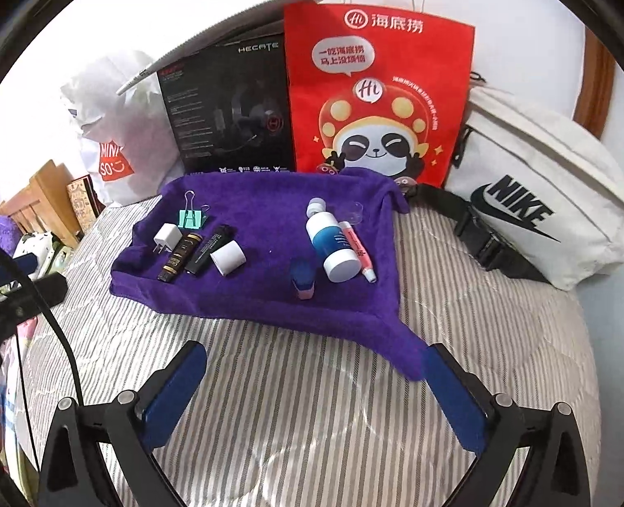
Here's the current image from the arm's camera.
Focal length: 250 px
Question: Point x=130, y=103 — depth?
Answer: 275mm

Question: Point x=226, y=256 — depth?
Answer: 262mm

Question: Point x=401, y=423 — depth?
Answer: 168mm

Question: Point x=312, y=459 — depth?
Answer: 154mm

